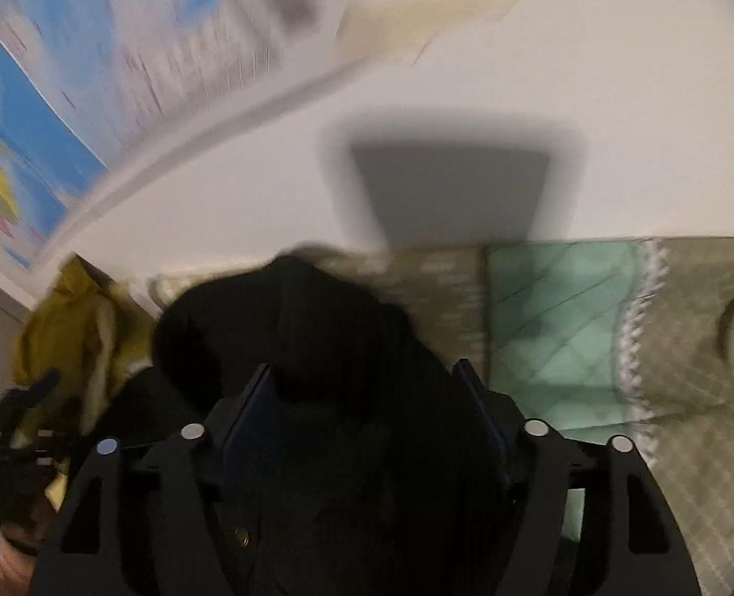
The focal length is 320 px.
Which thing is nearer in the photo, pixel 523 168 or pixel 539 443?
pixel 539 443

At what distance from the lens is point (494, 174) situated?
104 millimetres

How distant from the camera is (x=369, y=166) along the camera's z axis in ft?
0.375

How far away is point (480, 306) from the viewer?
0.145m

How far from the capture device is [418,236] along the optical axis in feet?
0.462

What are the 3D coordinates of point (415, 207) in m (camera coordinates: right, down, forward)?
(0.020, -0.037, 0.127)

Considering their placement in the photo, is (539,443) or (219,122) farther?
(219,122)

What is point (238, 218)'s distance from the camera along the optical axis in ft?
0.502

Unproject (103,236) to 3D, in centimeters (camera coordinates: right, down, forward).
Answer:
(-22.5, -5.1, 20.1)

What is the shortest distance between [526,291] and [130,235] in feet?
0.855

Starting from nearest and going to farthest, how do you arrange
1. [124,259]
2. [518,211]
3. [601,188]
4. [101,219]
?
[601,188] → [518,211] → [101,219] → [124,259]

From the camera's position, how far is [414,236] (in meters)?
0.142

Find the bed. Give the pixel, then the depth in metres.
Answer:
(569, 324), 0.126 metres

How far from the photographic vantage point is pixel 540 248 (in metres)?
0.125

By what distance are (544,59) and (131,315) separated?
0.404 m

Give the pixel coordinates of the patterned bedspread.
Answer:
[683,366]

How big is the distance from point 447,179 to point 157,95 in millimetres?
125

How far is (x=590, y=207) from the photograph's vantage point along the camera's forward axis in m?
0.100

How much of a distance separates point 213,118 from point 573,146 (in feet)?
0.441
